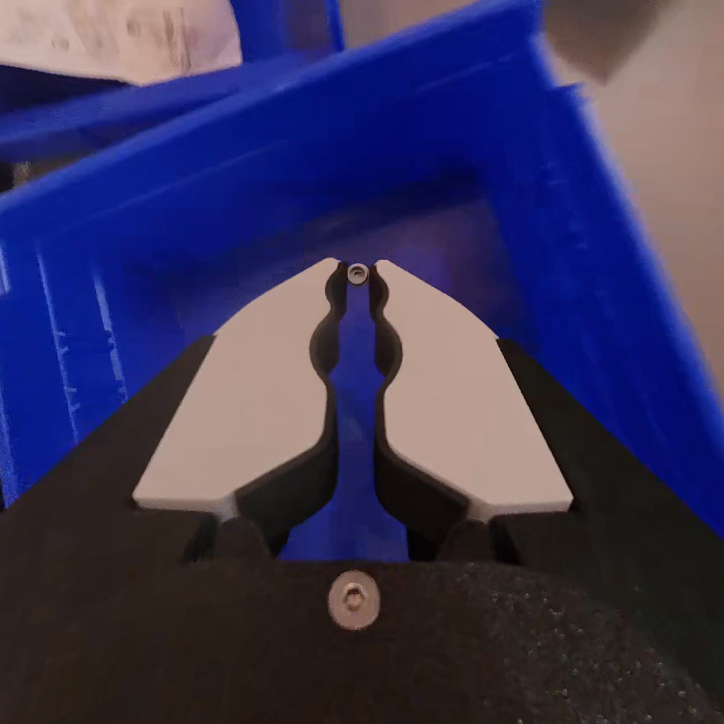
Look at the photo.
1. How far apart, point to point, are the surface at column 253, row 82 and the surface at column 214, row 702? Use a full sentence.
A string stretched from the surface at column 253, row 82 to the surface at column 214, row 702 would measure 8.5 in.
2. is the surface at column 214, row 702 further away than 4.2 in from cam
No
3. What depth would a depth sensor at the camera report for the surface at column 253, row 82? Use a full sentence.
In camera coordinates, the surface at column 253, row 82 has a depth of 7.2 in.
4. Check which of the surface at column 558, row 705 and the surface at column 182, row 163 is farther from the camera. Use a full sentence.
Between the surface at column 182, row 163 and the surface at column 558, row 705, the one that lies farther from the camera is the surface at column 182, row 163.
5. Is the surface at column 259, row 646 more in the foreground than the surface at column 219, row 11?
Yes
